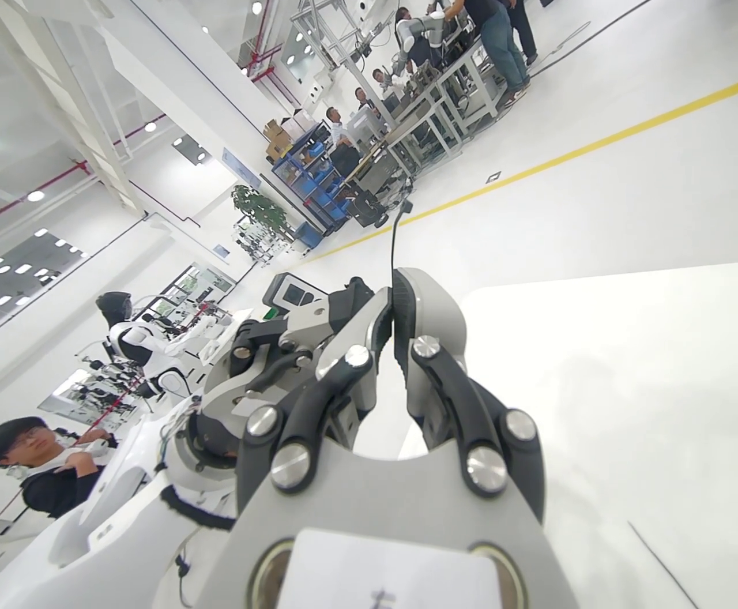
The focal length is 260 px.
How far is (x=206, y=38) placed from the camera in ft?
13.43

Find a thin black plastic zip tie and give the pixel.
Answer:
[407,207]

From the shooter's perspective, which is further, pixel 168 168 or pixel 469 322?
pixel 168 168

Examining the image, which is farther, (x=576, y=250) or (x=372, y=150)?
(x=372, y=150)

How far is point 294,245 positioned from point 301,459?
582.0 cm

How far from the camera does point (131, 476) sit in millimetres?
182

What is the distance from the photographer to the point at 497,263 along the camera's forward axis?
160.1 cm

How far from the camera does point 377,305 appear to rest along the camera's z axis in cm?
11.7

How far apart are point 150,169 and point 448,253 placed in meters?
7.17

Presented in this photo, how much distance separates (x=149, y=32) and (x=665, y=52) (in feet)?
20.20

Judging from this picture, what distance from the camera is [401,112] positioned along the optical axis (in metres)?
3.85

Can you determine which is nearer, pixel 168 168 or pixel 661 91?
pixel 661 91

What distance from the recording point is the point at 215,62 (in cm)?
416.4

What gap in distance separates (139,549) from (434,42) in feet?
13.48

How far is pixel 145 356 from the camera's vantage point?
201.0 centimetres

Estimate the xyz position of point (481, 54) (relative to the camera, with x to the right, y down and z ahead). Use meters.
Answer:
(1.117, -2.858, 3.194)

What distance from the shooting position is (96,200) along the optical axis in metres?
5.37

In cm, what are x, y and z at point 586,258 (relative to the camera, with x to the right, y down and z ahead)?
(93.6, -12.6, 123.2)
